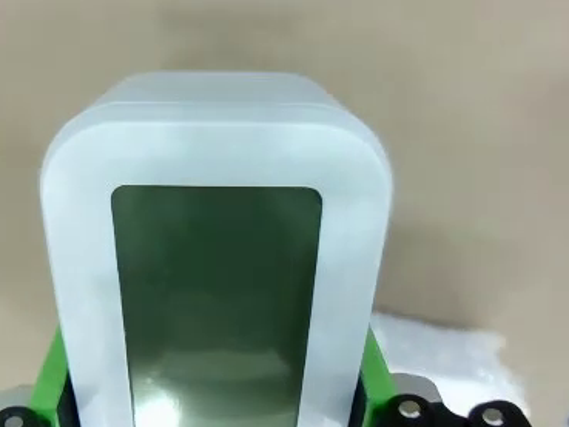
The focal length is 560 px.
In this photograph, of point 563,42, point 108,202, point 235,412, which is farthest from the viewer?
point 563,42

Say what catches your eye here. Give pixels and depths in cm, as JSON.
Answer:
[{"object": "clock", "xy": [216, 290], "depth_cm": 10.2}]

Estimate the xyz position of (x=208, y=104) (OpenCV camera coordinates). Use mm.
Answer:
(-13, -19, 96)

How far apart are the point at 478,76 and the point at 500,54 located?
23mm

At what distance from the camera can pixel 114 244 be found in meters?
0.095

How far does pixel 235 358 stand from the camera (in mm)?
109

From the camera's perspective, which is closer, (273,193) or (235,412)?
(273,193)

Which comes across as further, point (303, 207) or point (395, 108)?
point (395, 108)

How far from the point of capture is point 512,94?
378 mm

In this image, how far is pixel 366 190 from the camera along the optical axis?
9.6cm

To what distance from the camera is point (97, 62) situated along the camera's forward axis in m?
0.332

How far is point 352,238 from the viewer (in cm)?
10.0

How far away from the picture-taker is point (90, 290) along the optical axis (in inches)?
3.88

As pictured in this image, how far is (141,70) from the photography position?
337mm

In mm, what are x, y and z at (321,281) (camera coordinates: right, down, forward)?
(7, 12, 103)

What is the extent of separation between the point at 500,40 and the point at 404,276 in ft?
0.612

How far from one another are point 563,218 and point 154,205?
41.7 centimetres

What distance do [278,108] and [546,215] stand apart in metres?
0.389
